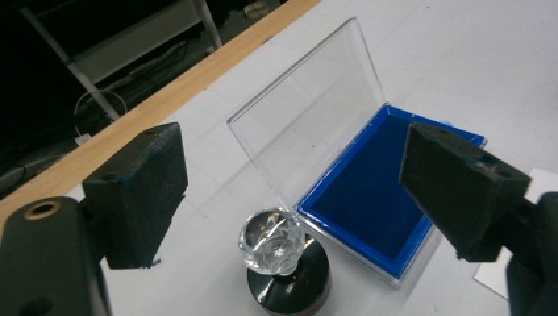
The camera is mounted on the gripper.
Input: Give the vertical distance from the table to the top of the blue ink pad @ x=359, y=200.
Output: 0.016 m
